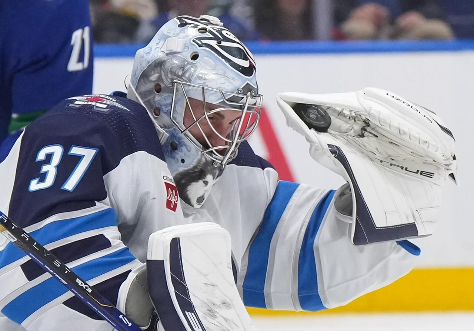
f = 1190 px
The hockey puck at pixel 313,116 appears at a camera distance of 2.2 meters.
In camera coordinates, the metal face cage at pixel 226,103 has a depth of 2.0 meters.
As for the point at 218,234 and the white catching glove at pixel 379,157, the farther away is the white catching glove at pixel 379,157.
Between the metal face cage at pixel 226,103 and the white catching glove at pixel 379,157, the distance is 0.3 meters.
